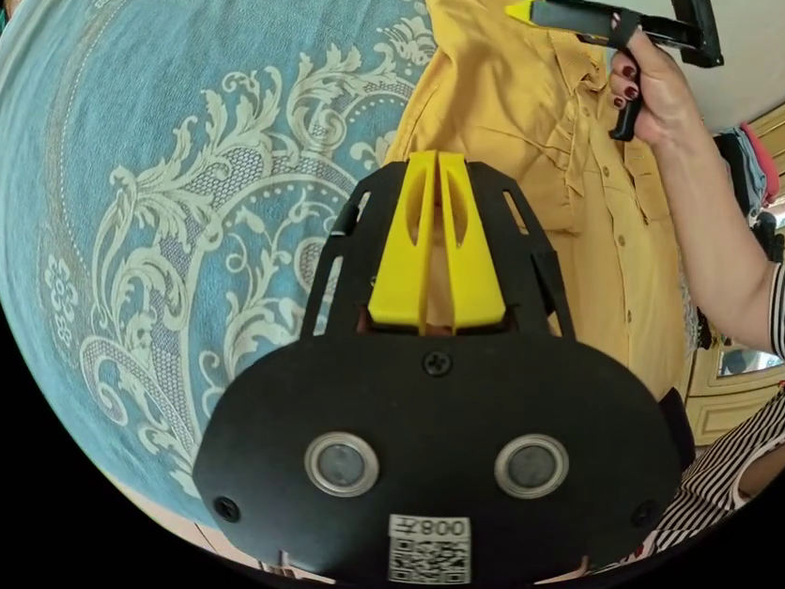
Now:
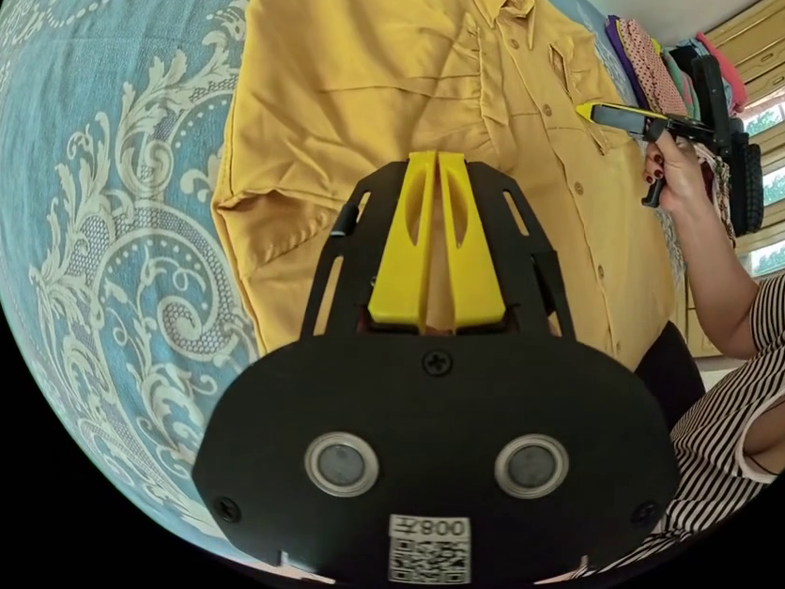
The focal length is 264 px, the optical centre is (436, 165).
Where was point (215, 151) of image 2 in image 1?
[382, 135]
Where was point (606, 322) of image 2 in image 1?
[625, 359]
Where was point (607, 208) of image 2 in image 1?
[641, 264]
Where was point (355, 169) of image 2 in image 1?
hidden
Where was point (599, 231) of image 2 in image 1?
[633, 281]
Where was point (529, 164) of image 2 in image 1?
[589, 211]
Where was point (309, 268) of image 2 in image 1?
hidden
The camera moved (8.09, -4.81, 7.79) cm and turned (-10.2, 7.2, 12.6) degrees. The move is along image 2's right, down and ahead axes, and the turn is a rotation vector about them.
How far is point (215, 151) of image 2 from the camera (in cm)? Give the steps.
Same point in image 1: (382, 135)
Lens distortion: too large to triangulate
Depth: about 16.6 cm
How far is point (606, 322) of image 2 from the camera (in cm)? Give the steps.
Same point in image 1: (625, 359)
Lens distortion: too large to triangulate
Depth: about 34.3 cm
